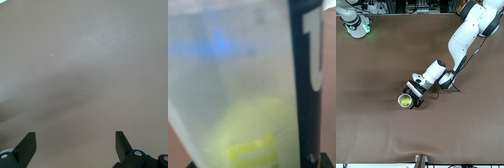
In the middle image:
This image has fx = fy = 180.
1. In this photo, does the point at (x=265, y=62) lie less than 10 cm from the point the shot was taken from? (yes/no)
yes
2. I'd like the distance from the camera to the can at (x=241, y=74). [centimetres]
7.1 cm
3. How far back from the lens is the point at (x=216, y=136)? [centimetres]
8.5 cm
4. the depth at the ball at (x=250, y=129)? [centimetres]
8.0 cm
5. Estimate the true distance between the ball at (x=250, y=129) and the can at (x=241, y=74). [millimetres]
25 mm
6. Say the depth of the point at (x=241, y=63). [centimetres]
7.0 cm
